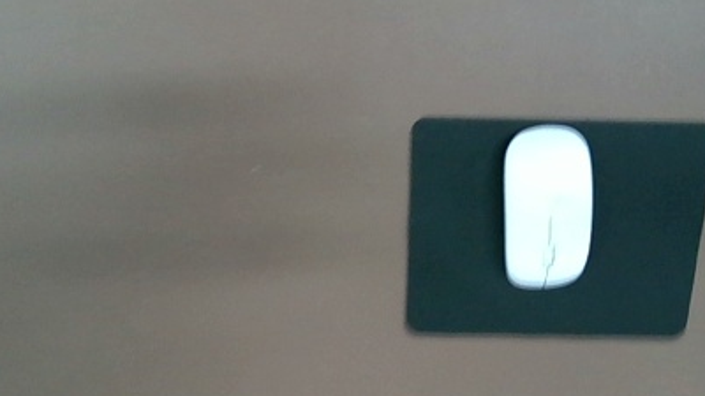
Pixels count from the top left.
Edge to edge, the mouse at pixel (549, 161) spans 0.060 meters.
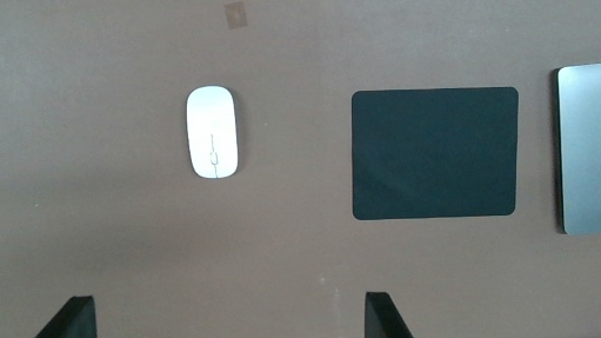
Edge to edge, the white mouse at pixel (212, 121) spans 0.057 meters.
